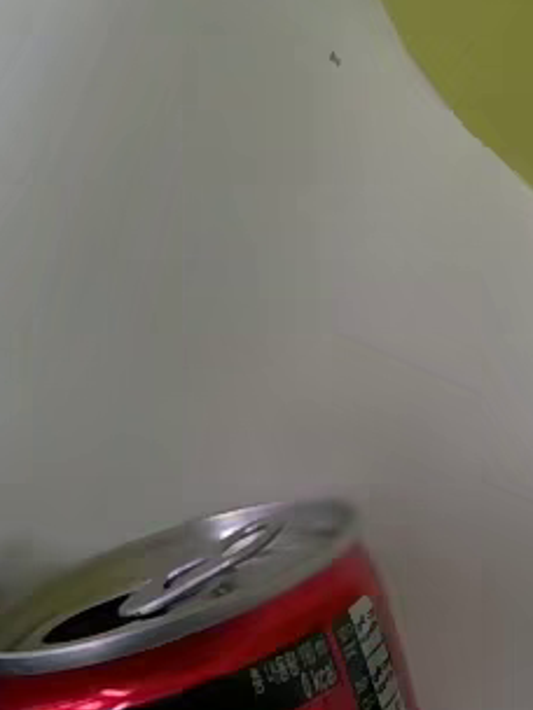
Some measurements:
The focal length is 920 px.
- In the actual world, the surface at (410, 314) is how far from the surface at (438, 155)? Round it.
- Around 3 centimeters.
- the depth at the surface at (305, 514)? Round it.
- Estimated at 15 centimeters.
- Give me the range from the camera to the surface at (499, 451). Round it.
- Roughly 16 centimeters.
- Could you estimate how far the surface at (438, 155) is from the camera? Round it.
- 16 centimeters from the camera.
